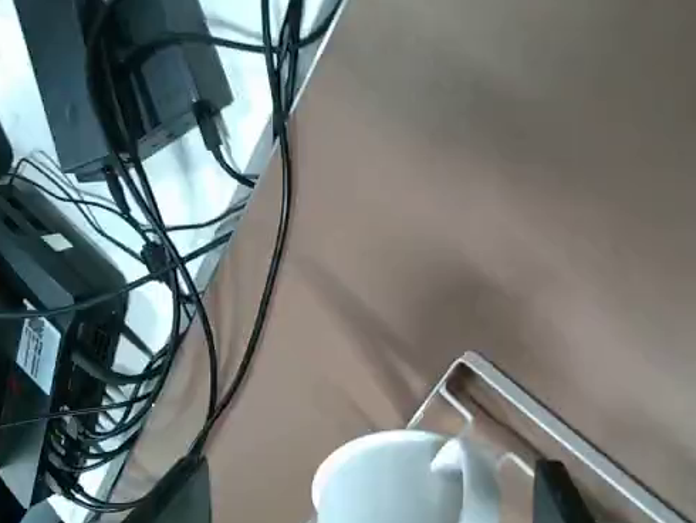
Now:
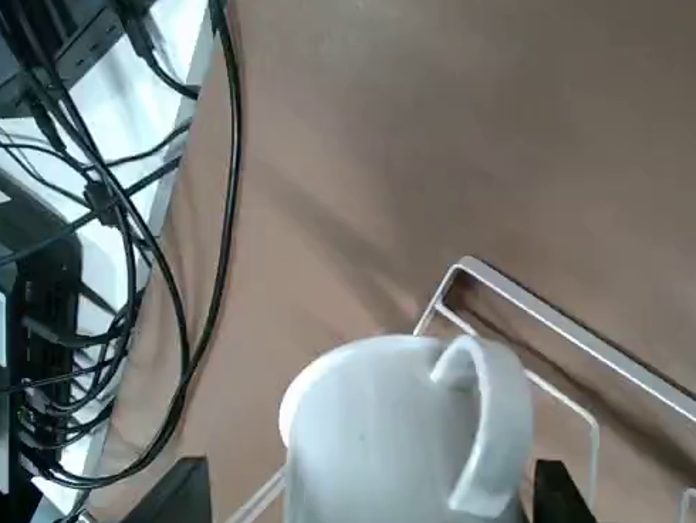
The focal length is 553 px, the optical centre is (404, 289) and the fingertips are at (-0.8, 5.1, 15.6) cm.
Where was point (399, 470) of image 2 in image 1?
out of view
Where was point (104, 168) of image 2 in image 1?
[163, 233]
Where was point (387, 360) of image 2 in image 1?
[401, 454]
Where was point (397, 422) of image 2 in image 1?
[406, 507]
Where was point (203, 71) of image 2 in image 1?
[261, 165]
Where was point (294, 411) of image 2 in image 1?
[326, 483]
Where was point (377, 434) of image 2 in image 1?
[387, 512]
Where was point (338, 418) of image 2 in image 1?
[362, 497]
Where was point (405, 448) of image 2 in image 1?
out of view
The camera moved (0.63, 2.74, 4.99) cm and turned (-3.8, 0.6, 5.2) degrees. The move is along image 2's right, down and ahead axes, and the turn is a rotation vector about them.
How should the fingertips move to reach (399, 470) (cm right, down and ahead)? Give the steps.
In image 1: out of view, so can't triangulate
Depth by eye ≈ 13.6 cm
Right of the camera = (x - centre x) · depth / focal length = (399 - 404) · 13.6 / 553 = -0.1 cm
Down from the camera = (y - centre y) · depth / focal length = (470 - 289) · 13.6 / 553 = 4.5 cm
Offset = (right, down, depth) - fingertips = (-0.1, 4.5, 13.6) - (-0.8, 5.1, 15.6) = (0.7, -0.6, -2.0) cm
Between the fingers? yes
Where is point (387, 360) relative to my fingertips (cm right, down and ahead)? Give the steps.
In image 1: (401, 454)
Lens distortion: small
Corrected for the turn = (401, 454) rotated by (3.8, -0.6, -5.2) degrees = (408, 415)
Disparity in y = 415 - 360 = 55 px
Pixels from centre = 415 - 289 = 126 px
Depth = (focal length · move down - pixels from centre · move ahead) / disparity = (553 · 2.74 - 126 · 4.99) / 55 = (1515.22 - 628.74) / 55 = 886.48 / 55 = 16.1 cm
Right of the camera = (x - centre x) · depth / focal length = (387 - 404) · 16.1 / 553 = -0.5 cm
Down from the camera = (y - centre y) · depth / focal length = (360 - 289) · 16.1 / 553 = 2.1 cm
Offset = (right, down, depth) - fingertips = (-0.5, 2.1, 16.1) - (-0.8, 5.1, 15.6) = (0.3, -3.0, 0.5) cm
Between the fingers? no
